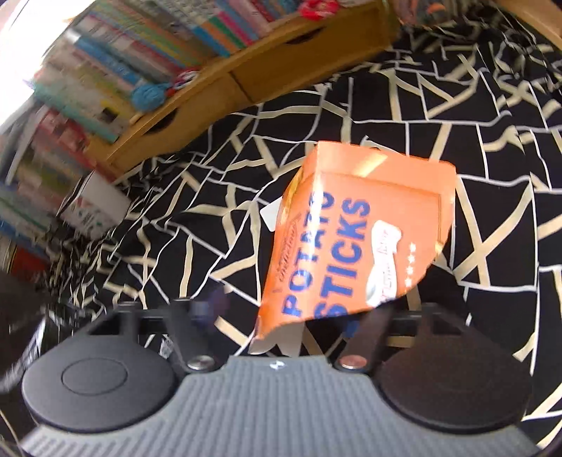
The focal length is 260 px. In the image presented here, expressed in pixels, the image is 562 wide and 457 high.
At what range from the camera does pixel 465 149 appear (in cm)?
18.4

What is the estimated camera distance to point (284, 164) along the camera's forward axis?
272 millimetres

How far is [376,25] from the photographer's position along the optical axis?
0.268m

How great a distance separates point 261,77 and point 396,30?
208 millimetres

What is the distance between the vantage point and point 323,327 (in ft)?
0.590

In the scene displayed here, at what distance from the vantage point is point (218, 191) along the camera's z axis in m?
0.301

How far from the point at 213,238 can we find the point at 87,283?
11.38 inches

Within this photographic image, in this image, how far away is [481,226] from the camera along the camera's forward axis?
154 mm

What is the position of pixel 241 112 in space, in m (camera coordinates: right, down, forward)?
(-0.049, -0.150, 0.321)

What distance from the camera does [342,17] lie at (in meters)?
0.252

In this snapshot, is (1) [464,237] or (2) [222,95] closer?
(1) [464,237]

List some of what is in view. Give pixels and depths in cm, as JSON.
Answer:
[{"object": "small white box", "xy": [95, 207], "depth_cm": 34.9}, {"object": "wooden drawer shelf", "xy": [246, 74], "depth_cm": 31.4}]

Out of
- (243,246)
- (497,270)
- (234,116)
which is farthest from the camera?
(234,116)

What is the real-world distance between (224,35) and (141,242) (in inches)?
11.68

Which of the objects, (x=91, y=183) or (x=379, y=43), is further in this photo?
(x=91, y=183)

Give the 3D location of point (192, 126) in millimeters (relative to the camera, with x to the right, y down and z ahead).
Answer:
(-127, -146, 351)

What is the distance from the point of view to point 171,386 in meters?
0.046

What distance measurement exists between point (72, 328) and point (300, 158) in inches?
11.75
